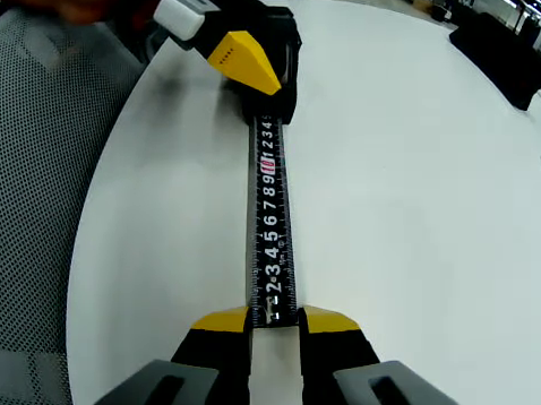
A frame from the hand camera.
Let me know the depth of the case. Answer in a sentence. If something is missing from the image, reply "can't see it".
I'd estimate 17.3 centimeters.

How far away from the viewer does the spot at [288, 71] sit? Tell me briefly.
Roughly 15.0 centimeters from the viewpoint.

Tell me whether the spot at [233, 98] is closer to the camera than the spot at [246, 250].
No.

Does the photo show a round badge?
No.

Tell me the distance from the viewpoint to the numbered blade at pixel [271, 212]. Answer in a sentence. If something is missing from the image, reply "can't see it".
I'd estimate 14.2 centimeters.

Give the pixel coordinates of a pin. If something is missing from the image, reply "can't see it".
can't see it

